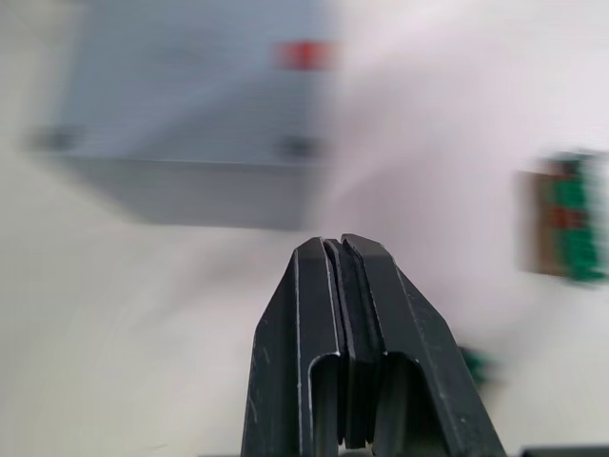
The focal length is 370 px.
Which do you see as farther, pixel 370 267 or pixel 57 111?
pixel 57 111

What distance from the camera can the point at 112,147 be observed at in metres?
0.099

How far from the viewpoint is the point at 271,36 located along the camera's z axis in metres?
0.109

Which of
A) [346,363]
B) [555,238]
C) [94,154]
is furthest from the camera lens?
[555,238]

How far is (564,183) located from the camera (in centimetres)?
15.1

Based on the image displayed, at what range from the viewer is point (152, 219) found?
13.5 cm

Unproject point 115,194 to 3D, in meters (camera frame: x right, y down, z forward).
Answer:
(-0.060, -0.009, 0.119)

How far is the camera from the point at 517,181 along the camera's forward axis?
153mm

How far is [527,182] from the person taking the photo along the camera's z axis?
0.153m

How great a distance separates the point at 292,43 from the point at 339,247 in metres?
0.063

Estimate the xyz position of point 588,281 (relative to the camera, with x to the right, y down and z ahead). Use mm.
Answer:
(108, 22, 139)

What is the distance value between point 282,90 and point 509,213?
10.5cm

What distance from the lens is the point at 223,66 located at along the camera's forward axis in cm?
10.5

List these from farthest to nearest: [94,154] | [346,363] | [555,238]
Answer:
[555,238], [94,154], [346,363]

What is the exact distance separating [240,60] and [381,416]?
95mm

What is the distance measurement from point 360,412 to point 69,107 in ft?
0.345

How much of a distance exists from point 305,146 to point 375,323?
0.175 ft

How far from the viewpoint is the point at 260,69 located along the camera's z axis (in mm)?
105

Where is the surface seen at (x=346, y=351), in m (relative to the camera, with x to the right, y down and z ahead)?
(0.007, 0.020, 0.059)

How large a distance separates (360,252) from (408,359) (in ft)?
0.082

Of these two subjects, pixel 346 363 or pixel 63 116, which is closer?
pixel 346 363

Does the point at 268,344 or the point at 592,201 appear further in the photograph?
the point at 592,201

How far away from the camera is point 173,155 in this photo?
0.098 metres
